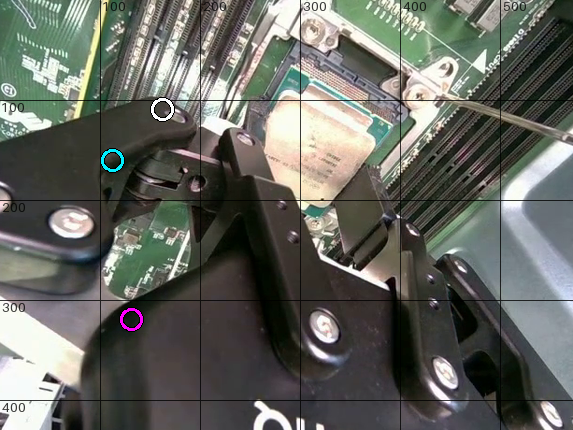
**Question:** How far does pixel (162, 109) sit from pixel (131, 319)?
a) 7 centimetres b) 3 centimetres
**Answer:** a

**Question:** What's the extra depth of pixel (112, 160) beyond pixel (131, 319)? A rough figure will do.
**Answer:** 2 centimetres.

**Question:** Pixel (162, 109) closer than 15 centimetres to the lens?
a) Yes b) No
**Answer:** a

